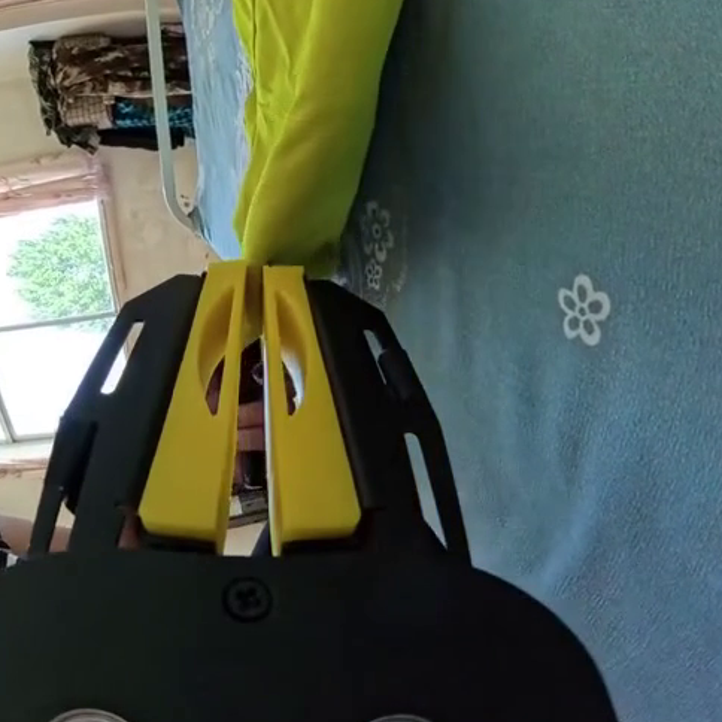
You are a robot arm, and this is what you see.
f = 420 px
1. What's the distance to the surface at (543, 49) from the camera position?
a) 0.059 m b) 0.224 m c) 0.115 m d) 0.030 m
c
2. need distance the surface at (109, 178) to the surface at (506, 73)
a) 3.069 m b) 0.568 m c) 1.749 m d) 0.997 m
a
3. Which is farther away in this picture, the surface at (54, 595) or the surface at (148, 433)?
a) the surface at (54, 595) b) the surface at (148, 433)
b
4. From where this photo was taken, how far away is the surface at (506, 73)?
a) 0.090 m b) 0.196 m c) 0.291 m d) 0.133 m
d
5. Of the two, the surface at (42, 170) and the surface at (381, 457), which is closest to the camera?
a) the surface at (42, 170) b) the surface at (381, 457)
b
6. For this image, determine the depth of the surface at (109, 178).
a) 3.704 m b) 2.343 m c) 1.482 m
b
